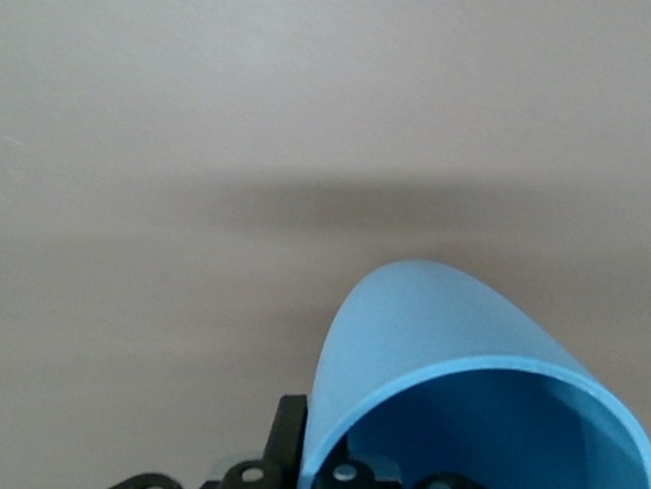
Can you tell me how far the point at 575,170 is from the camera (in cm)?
32.5

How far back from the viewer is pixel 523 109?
0.315 meters

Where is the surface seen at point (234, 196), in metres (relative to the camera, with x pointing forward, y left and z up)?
(0.328, 0.052, 0.028)

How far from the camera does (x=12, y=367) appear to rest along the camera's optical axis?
0.356m

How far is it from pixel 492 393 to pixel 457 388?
0.061 ft

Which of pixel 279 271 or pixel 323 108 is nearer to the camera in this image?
pixel 323 108

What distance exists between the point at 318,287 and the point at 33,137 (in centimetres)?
18.1

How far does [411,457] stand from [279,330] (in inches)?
6.50

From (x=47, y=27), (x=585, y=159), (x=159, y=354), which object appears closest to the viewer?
(x=47, y=27)

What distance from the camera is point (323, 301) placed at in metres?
0.347

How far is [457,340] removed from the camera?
12.4 cm

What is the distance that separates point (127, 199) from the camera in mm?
327

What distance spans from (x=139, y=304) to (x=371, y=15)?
21.3 centimetres

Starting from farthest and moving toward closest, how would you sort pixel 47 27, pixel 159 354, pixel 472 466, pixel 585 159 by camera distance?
1. pixel 159 354
2. pixel 585 159
3. pixel 47 27
4. pixel 472 466

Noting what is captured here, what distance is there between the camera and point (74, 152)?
1.048 feet

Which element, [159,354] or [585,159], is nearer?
[585,159]

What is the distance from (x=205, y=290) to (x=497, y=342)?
0.246 metres

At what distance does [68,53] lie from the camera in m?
0.304

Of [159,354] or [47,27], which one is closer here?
[47,27]

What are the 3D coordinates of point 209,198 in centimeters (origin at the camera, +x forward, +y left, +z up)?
(32.8, 6.6, 2.7)

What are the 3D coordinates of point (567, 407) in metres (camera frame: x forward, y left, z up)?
(0.152, -0.065, -0.044)

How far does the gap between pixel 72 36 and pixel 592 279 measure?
1.079 ft

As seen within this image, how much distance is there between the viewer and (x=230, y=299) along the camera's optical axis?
0.346 metres
